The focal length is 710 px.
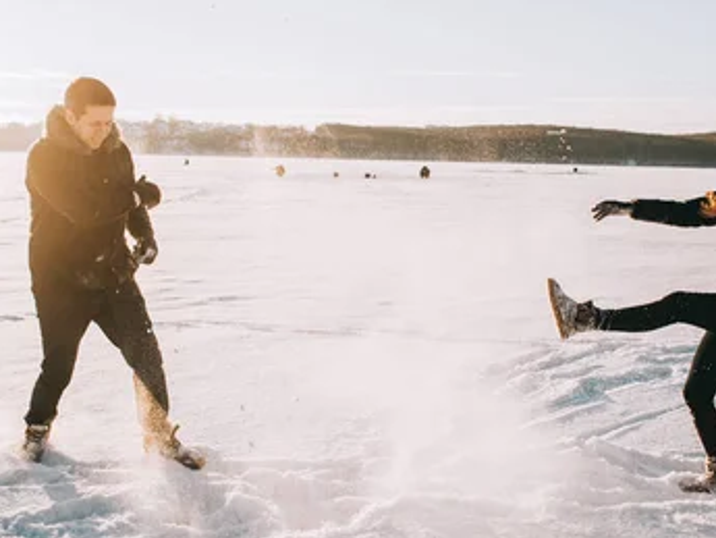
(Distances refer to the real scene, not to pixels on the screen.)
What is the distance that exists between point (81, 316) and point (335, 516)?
1531 millimetres

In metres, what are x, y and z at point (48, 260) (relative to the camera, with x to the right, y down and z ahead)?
(-1.41, -0.04, 3.28)

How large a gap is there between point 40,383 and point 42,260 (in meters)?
0.62

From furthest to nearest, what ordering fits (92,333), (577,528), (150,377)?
(92,333), (150,377), (577,528)

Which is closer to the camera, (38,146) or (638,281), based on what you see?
(38,146)

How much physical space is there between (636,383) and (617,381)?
0.39ft

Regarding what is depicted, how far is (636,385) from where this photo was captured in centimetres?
461

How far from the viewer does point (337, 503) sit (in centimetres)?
305

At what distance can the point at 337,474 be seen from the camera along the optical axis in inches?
131

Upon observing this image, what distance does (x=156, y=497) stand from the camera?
10.1 feet

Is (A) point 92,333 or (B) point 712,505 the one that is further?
(A) point 92,333

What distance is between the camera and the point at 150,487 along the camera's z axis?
319 centimetres

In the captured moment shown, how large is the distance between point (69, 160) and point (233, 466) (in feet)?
5.23

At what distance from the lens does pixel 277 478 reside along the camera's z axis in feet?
10.7

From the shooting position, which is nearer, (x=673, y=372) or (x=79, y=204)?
(x=79, y=204)

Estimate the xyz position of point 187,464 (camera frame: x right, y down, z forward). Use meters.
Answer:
(-0.80, 0.92, 3.37)

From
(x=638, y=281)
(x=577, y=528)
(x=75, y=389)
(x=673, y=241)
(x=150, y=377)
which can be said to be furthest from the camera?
(x=673, y=241)

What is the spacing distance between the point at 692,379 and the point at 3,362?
4.56 meters

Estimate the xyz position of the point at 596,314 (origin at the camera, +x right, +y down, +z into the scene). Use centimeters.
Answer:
(112, 21, 327)

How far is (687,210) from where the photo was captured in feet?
10.1

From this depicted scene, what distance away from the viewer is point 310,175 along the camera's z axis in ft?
128

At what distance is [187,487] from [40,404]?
89 cm

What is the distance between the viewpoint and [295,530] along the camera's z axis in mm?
2821
